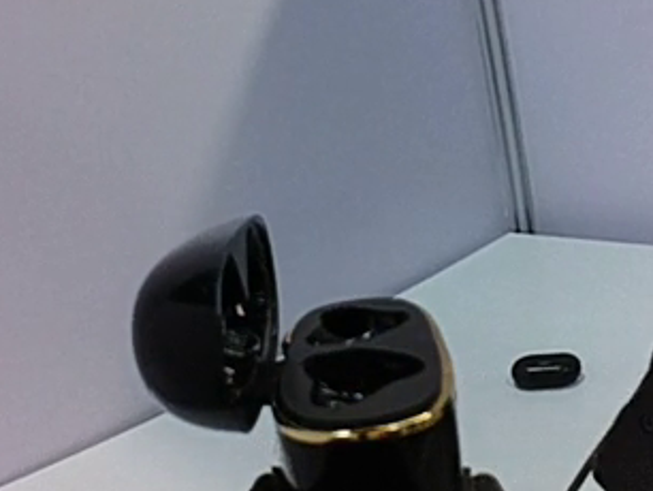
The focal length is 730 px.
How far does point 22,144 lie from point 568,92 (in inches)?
29.66

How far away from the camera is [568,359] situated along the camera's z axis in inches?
26.38

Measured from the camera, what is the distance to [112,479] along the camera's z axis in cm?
66.0

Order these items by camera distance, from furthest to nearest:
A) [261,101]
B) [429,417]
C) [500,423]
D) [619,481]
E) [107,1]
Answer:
[261,101]
[107,1]
[500,423]
[619,481]
[429,417]

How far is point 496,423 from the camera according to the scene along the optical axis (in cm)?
63.4

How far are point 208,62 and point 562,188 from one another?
59.4cm

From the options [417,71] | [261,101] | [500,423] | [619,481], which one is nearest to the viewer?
[619,481]

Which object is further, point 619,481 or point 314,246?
point 314,246

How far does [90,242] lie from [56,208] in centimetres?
5.0

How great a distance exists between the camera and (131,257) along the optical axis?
74.0cm

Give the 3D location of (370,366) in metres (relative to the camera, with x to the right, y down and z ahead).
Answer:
(0.006, 0.016, 0.096)

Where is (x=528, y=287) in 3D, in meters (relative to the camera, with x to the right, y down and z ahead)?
(0.254, 0.056, 0.899)

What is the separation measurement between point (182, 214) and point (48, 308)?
178 millimetres

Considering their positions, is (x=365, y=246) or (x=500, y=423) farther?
(x=365, y=246)

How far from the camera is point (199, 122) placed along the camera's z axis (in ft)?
2.541

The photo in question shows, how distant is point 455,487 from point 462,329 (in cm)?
75.6

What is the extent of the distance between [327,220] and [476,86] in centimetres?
34.9

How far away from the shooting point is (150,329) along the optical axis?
0.090 m

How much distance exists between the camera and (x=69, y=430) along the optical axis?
71.2 cm

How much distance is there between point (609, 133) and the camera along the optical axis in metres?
0.984

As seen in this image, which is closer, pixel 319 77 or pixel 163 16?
pixel 163 16

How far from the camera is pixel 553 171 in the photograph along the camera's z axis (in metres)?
1.083

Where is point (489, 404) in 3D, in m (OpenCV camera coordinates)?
(0.151, 0.152, 0.666)
